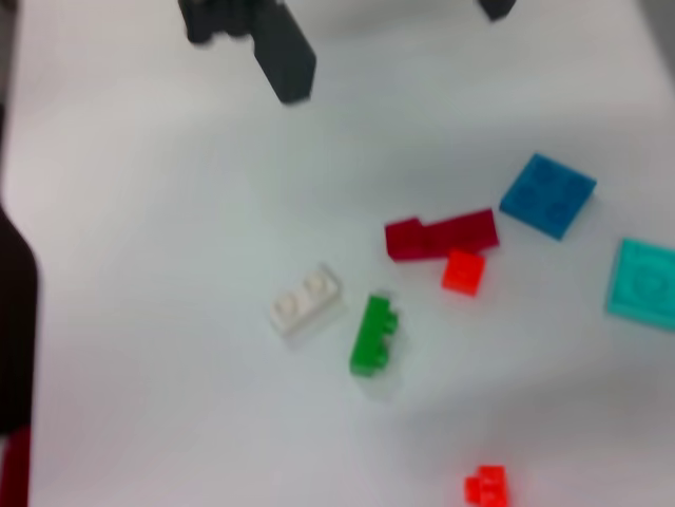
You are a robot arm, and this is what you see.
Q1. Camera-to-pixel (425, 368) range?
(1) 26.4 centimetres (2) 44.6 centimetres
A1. (1) 26.4 centimetres

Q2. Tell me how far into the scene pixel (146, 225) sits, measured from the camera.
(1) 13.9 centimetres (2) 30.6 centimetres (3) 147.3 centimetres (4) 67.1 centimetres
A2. (2) 30.6 centimetres

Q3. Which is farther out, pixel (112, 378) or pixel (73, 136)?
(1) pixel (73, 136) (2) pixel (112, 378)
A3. (1) pixel (73, 136)

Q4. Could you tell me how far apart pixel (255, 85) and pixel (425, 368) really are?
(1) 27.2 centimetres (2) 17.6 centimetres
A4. (2) 17.6 centimetres

